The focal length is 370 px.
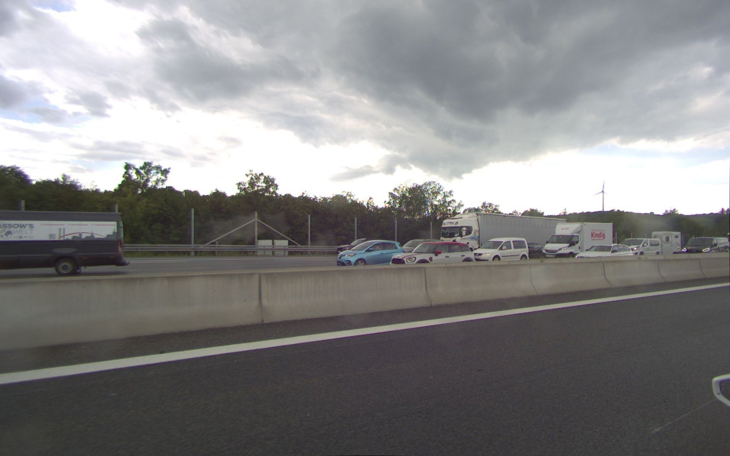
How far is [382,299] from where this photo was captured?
7.25 meters

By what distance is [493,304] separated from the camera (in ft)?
24.9

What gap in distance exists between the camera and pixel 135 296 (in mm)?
5292

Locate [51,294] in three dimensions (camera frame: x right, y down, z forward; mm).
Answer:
(-4093, 797, 4850)

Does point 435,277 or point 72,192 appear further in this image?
point 72,192

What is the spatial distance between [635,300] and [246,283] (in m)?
8.65

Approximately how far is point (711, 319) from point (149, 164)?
247 feet

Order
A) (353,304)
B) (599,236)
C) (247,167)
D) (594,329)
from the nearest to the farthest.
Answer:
(594,329), (353,304), (599,236), (247,167)

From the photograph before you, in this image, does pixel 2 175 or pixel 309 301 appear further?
pixel 2 175

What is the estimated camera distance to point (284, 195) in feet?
246

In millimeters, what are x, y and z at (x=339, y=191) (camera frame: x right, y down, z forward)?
(-5654, -7647, 75845)

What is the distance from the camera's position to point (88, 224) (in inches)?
636

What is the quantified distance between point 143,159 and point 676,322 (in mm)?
75497

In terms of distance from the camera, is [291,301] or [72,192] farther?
[72,192]

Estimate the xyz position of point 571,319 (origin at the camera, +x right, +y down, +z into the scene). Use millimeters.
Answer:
(3570, 1495, 6556)

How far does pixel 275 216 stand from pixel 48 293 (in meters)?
64.7

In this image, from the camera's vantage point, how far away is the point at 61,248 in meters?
15.6

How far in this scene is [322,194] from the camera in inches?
2842

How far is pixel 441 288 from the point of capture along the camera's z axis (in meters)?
8.14

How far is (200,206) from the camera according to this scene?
6314 cm

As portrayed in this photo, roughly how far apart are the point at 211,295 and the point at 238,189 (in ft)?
216

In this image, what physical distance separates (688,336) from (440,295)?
404 cm

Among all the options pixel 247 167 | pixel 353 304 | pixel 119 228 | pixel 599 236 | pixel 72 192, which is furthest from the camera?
pixel 247 167
